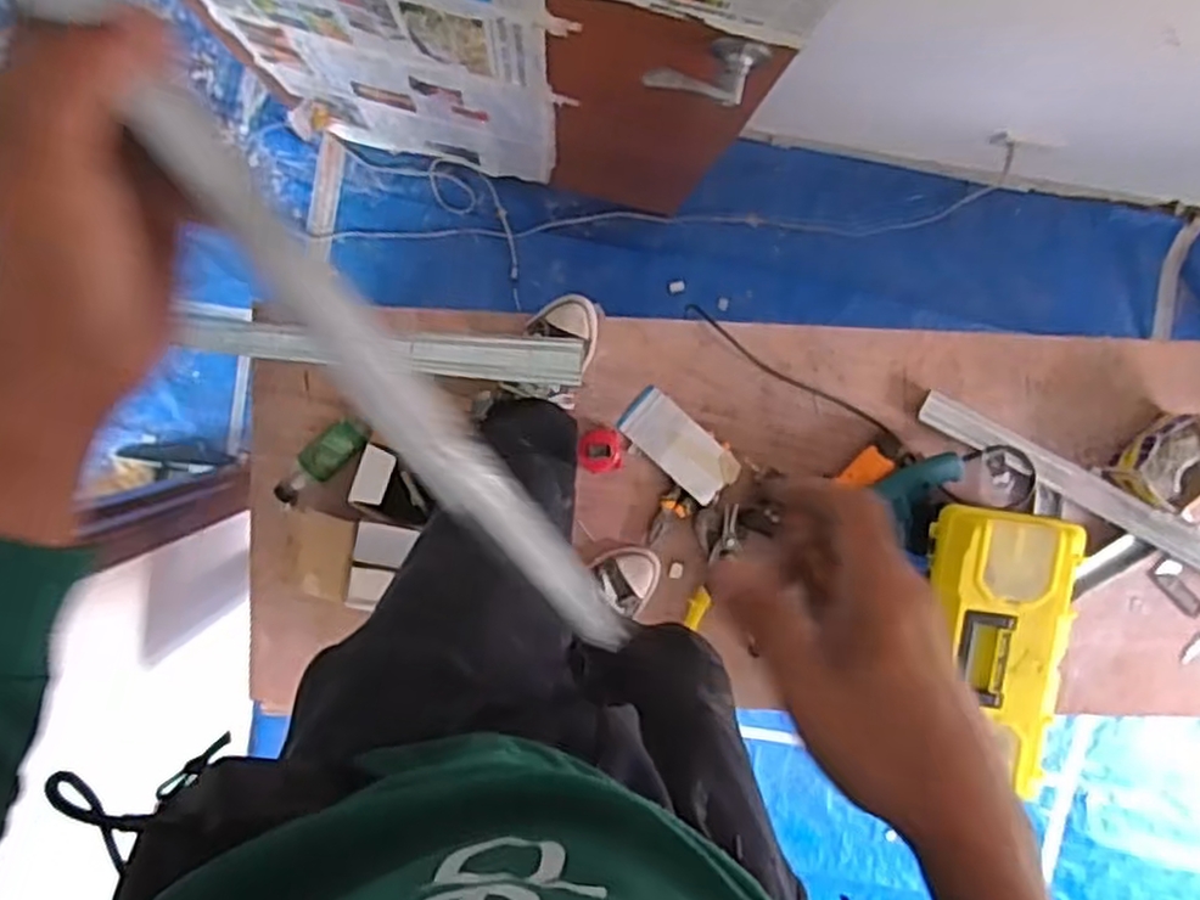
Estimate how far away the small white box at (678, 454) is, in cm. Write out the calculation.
Edge pixels: (631, 403), (726, 487)
True span: about 19.8 cm
Span in pixels = sqrt((726 - 631)^2 + (487 - 403)^2) = 127 px
Focal length: about 880 px
Distance from the camera = focal length * true span / span in pixels = 880 * 19.8 / 127 = 137.2 cm
